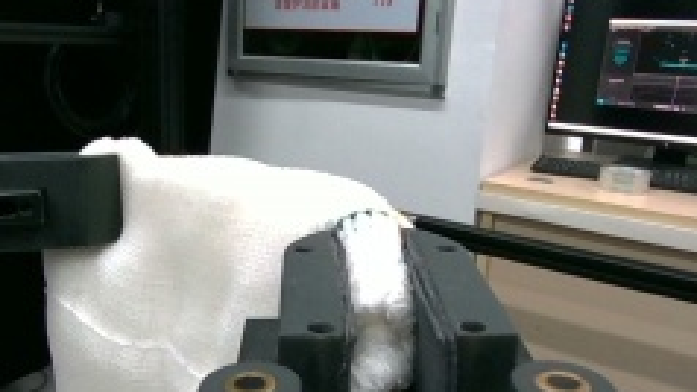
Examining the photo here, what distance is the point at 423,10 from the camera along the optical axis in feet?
4.681

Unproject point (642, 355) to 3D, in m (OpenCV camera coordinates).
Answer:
(0.613, 0.335, 1.339)

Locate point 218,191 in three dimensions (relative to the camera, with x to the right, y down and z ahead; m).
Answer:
(-0.032, -0.001, 0.155)

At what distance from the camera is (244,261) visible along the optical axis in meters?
0.142

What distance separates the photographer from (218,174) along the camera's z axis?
0.160 meters

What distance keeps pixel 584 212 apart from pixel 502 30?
0.416m

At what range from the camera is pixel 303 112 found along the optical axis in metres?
1.650

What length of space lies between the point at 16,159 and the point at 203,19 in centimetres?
136.6

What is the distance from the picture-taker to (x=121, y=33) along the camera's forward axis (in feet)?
4.818

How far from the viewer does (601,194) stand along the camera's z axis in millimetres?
1375

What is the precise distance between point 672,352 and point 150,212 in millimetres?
1379

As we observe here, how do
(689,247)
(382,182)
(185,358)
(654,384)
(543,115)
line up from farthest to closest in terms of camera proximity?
(543,115) → (382,182) → (654,384) → (689,247) → (185,358)

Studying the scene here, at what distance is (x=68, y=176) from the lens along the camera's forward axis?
157 mm

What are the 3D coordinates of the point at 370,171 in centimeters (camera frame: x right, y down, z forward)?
(5.1, -5.8, 157.0)

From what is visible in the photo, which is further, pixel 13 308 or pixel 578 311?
pixel 13 308

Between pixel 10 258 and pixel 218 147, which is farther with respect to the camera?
pixel 218 147

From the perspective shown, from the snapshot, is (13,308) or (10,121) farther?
(13,308)

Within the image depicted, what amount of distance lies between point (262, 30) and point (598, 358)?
1131 mm

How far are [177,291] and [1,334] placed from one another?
1759 mm

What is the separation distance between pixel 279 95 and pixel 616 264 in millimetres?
975

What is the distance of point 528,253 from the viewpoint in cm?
107.6

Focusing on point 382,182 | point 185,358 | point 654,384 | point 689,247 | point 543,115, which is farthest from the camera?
point 543,115

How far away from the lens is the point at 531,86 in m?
1.604
